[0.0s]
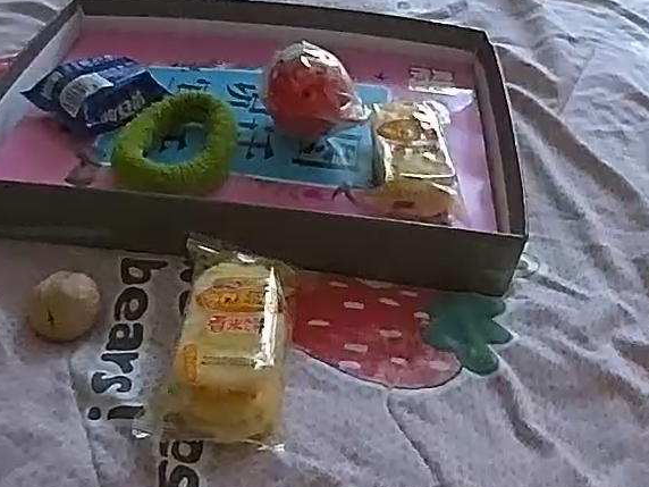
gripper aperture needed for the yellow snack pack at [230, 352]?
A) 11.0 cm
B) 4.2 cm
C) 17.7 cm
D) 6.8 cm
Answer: B
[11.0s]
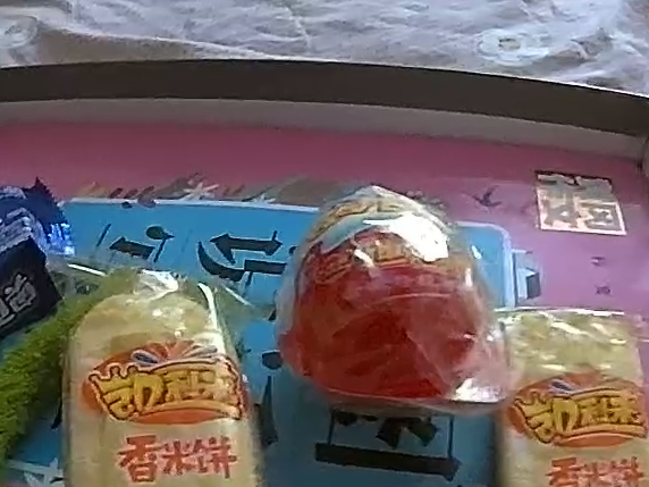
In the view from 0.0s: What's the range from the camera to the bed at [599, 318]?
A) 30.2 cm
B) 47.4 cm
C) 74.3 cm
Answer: A
